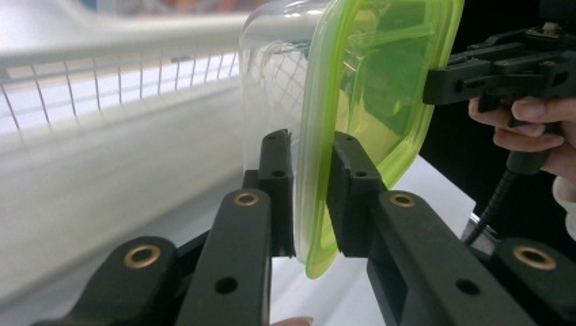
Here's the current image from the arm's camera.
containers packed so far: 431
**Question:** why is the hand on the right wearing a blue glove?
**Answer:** the hand isn't wearing a glove, its fingers are bare.

**Question:** camera to the green lid @ (370,102) distance pls
I need it in centimeters.
**Answer:** 18.1 cm

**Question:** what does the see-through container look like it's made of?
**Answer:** it looks like it's made of clear plastic.

**Question:** In terms of depth, which comes first from the camera: pixel (193,212) or pixel (188,84)?
**Answer:** Pixel (193,212)

**Question:** Of the two, pixel (37,200) and pixel (253,294), which one is farther back?
**Answer:** Pixel (37,200)

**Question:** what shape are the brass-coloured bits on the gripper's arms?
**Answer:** they're round, like little rings.

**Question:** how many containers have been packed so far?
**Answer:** 431 containers have been packed so far.

**Question:** How far does the green lid @ (370,102) sit from pixel (188,84)? I need it in centimeters.
**Answer:** 32.9 cm

